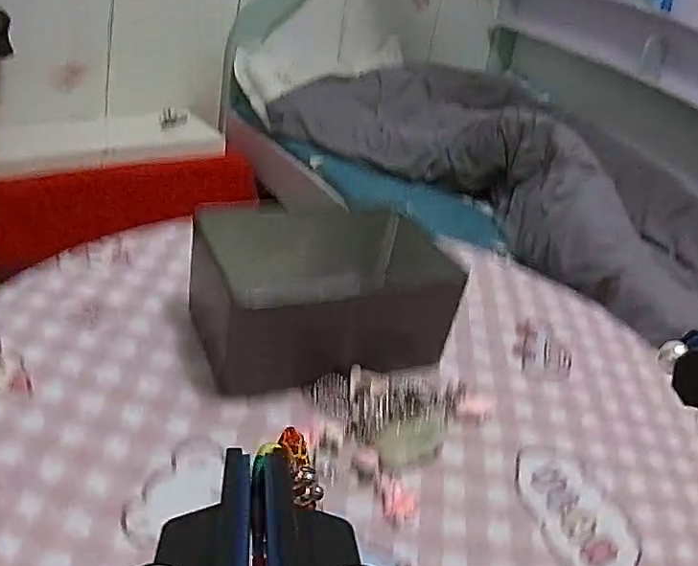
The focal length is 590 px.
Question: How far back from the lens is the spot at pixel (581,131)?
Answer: 1550mm from the camera.

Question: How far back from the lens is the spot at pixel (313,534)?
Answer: 88mm from the camera.

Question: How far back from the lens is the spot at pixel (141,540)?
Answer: 225mm from the camera.

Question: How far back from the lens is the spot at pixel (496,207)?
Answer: 1397mm from the camera.

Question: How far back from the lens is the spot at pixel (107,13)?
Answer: 1486mm from the camera.

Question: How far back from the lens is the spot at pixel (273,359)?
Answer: 305mm from the camera.

